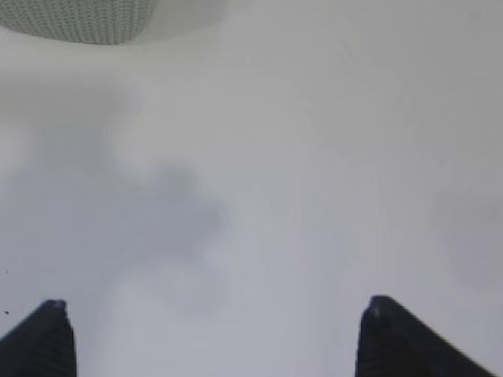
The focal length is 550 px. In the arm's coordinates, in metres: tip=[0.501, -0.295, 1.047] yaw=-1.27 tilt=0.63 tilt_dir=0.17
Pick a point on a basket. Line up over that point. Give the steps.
Basket: pixel (103, 12)
Spot straight below the gripper: (170, 309)
Offset right in the picture ≈ -0.047 m
Offset up in the picture ≈ 0.194 m
Picture right, in the arm's axes = (cos(yaw), sin(yaw)) = (cos(-1.27), sin(-1.27)) = (0.296, -0.955)
Picture up, in the arm's axes = (-sin(yaw), cos(yaw)) = (0.955, 0.296)
Move = offset right × picture right + offset up × picture up = -0.047 × (0.296, -0.955) + 0.194 × (0.955, 0.296) = (0.171, 0.102) m
Target = tip + move = (0.501, -0.295) + (0.171, 0.102) = (0.672, -0.193) m
Length of the move = √(0.171² + 0.102²) = 0.199 m
Already lined up (within 0.02 m)? 0.199 ≥ 0.02, so no
